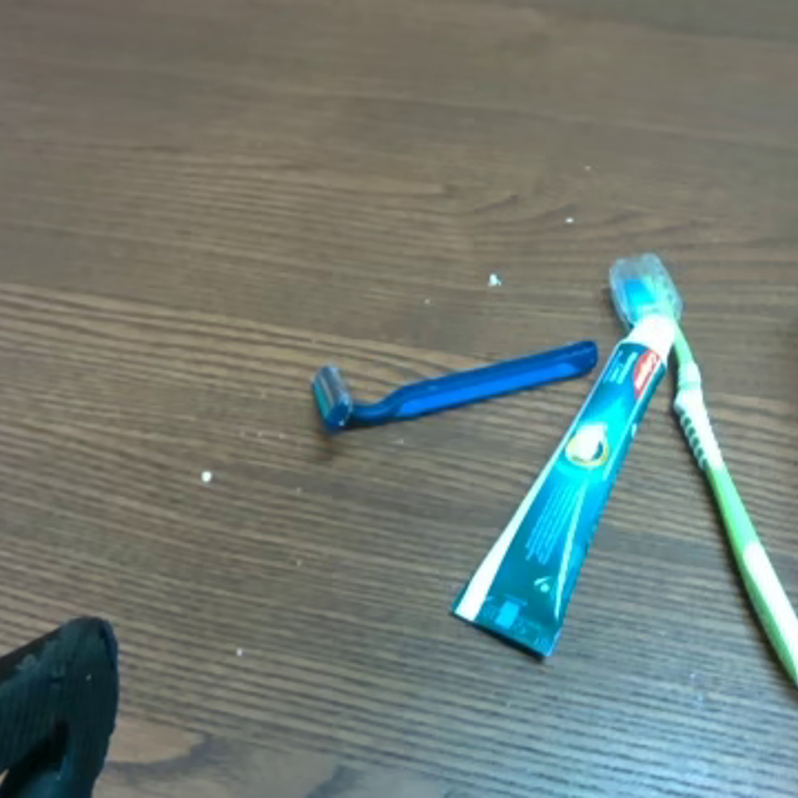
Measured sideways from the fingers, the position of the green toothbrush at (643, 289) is 2.8 inches right.
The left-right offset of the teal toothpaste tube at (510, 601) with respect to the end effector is 0.4 inches right.
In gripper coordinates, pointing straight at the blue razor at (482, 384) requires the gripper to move down.
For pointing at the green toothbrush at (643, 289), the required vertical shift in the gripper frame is down.
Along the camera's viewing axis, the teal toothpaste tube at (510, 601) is 8.8 inches out.
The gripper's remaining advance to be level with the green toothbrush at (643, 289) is 9.1 inches.
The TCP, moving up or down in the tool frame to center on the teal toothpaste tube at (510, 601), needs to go 3.2 inches down.
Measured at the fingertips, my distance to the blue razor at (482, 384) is 7.6 inches.
